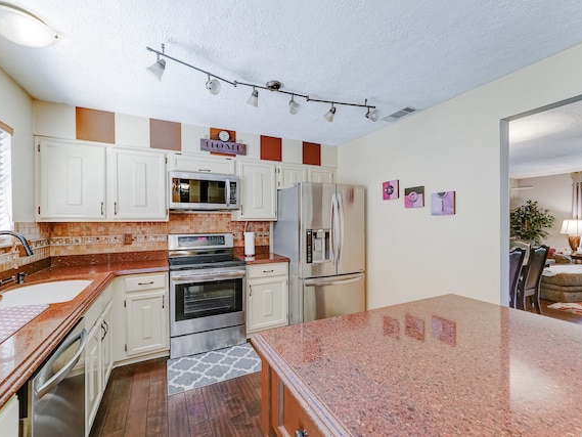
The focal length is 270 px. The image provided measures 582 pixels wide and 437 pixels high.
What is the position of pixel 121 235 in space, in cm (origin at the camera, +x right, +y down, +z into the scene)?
(-178, 18, 278)

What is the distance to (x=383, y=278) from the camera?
3.07m

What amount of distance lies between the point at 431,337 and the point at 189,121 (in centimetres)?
280

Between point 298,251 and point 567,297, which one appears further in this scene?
point 567,297

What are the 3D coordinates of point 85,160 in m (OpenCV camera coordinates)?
(-1.89, -0.54, 2.43)

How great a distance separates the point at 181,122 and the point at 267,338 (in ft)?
8.38

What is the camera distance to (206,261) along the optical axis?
9.04 ft

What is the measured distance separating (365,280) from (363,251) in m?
0.38

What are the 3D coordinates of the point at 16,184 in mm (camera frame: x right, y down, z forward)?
(-2042, -251, 1956)

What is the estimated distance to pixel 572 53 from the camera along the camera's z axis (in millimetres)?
1676

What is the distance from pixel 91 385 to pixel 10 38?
196cm

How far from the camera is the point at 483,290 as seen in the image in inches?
83.6

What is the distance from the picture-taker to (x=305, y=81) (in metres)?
2.04

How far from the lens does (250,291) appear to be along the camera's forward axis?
2842 millimetres

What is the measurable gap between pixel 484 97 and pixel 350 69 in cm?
112

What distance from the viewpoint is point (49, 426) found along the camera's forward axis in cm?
99

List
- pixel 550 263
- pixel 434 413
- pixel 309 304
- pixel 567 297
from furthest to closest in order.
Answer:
1. pixel 550 263
2. pixel 567 297
3. pixel 309 304
4. pixel 434 413

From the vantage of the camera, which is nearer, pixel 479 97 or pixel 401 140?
pixel 479 97

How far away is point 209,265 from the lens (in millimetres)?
2604

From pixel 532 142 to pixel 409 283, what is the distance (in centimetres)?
275

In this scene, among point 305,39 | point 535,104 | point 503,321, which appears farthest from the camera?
point 535,104

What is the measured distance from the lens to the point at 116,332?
2.26 m

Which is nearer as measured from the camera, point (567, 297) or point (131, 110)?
point (131, 110)
